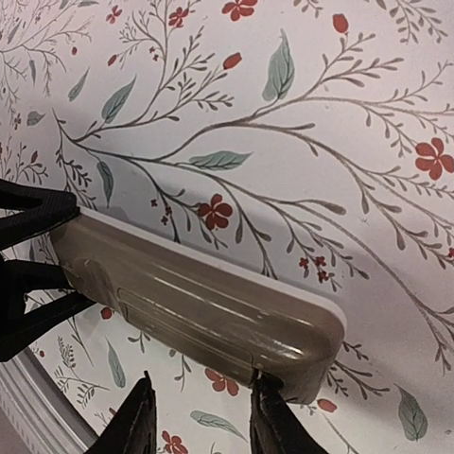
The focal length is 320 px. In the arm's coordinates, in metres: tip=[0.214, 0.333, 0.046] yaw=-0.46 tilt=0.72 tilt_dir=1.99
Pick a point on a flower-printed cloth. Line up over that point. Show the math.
Flower-printed cloth: pixel (305, 141)
Where the gripper would land: (219, 377)
Offset right in the picture ~ 0.022 m
Offset up in the picture ~ 0.081 m
Picture right, in the arm's axes = (cos(yaw), sin(yaw)) = (cos(-0.46), sin(-0.46)) = (0.896, -0.444)
Picture up, in the arm's axes = (-sin(yaw), cos(yaw)) = (0.444, 0.896)
Move = offset right * picture right + offset up * picture up = 0.022 * (0.896, -0.444) + 0.081 * (0.444, 0.896) = (0.056, 0.063) m
New position = tip + move = (0.214, 0.333) + (0.056, 0.063) = (0.270, 0.396) m
Distance to move = sqrt(0.056**2 + 0.063**2) = 0.084 m
Lined up to begin with (within 0.02 m)? 0.084 >= 0.02, so no
